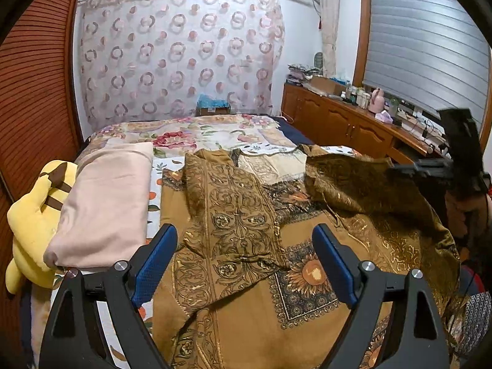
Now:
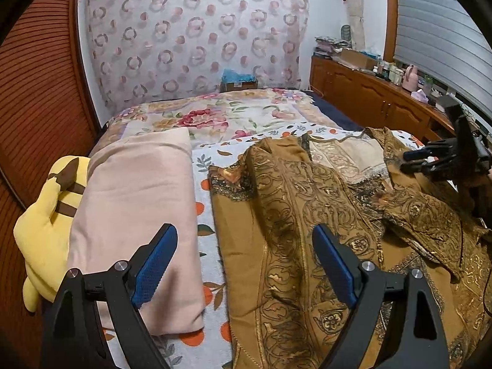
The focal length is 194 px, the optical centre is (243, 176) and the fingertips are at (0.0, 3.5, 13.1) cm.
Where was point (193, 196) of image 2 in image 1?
[148, 186]
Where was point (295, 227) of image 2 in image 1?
[203, 202]
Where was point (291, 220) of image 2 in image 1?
[201, 197]
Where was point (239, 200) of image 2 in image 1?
[178, 190]
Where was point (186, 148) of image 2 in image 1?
[148, 155]
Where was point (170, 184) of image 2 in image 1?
[133, 176]
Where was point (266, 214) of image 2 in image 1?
[189, 196]
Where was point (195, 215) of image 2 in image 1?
[147, 196]
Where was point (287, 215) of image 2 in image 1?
[199, 195]
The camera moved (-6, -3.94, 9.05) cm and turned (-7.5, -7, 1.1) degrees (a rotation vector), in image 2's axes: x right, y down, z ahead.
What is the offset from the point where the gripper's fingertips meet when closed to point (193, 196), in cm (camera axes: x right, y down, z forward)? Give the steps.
Same point in image 1: (148, 186)
Lens distortion: small
Corrected for the turn = (148, 186) rotated by (7.5, 7, -1.1) degrees = (176, 162)
Shift in y = 162 - 196 = -34 px
Pixels from centre = 162 - 176 = -14 px
Depth = (focal length * move down - pixels from centre * move ahead) / shift = (194 * (-3.94) - (-14) * 9.05) / (-34) = (-764.36 - (-126.7)) / (-34) = -637.66 / (-34) = 18.8 cm
Right of the camera ~ -5.0 cm
Down from the camera ~ 2.0 cm
Offset = (right, down, depth) - fingertips = (-5.0, 2.0, 18.8) - (0.0, 3.5, 13.1) = (-5.0, -1.5, 5.7) cm
Between the fingers? no
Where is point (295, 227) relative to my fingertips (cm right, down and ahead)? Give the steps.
Same point in image 1: (203, 202)
Lens distortion: small
Corrected for the turn = (203, 202) rotated by (7.5, 7, -1.1) degrees = (228, 177)
Shift in x = 228 - 295 = -67 px
Pixels from centre = 228 - 243 = -15 px
Depth = (focal length * move right - pixels from centre * move ahead) / shift = (194 * (-6) - (-15) * 9.05) / (-67) = (-1164 - (-135.75)) / (-67) = -1028.25 / (-67) = 15.3 cm
Right of the camera ~ 4.2 cm
Down from the camera ~ 4.2 cm
Offset = (right, down, depth) - fingertips = (4.2, 4.2, 15.3) - (0.0, 3.5, 13.1) = (4.2, 0.7, 2.2) cm
Between the fingers? no
